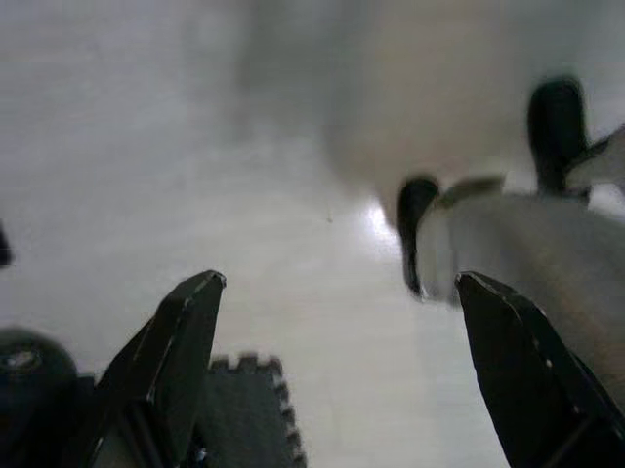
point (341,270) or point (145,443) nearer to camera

Point (145,443).

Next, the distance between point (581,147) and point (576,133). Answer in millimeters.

~21 mm.

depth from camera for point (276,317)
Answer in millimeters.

~650 mm.

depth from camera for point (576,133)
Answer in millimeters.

~519 mm.

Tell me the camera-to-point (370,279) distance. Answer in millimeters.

~613 mm.

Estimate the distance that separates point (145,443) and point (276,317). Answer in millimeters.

~590 mm.

